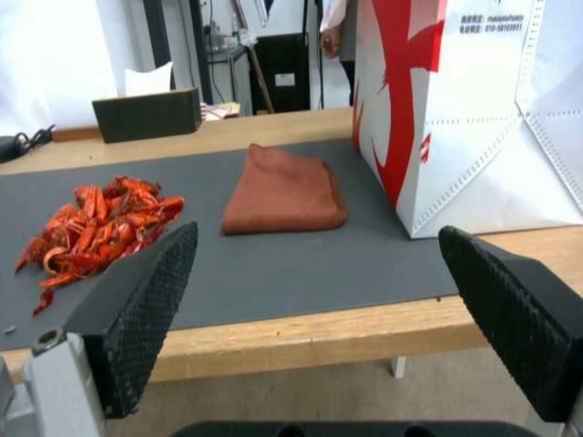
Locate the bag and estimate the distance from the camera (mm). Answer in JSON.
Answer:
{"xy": [461, 108], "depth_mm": 277}

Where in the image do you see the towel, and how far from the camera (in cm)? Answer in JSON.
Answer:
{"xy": [282, 195], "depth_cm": 39.3}

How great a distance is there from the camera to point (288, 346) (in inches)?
9.36

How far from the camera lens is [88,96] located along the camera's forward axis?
785 mm

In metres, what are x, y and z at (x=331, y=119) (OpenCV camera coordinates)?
(0.098, -0.188, 0.739)

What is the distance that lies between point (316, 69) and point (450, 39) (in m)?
2.672

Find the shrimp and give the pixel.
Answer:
[98,221]

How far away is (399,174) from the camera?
34.2 centimetres

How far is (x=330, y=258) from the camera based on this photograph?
0.311 metres

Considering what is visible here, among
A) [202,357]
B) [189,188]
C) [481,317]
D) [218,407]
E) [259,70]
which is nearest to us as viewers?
[481,317]

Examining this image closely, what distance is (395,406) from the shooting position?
1025 millimetres

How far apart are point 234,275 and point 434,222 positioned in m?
0.214

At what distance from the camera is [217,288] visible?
0.291 meters

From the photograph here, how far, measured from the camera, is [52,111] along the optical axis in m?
0.801

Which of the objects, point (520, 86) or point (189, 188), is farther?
point (189, 188)

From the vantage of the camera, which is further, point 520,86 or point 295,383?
point 295,383

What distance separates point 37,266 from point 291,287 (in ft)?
0.960

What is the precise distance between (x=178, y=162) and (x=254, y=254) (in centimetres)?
33.0

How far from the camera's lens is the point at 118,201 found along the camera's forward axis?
393mm

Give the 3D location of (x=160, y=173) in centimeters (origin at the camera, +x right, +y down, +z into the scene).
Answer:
(-24.0, -6.4, 53.9)
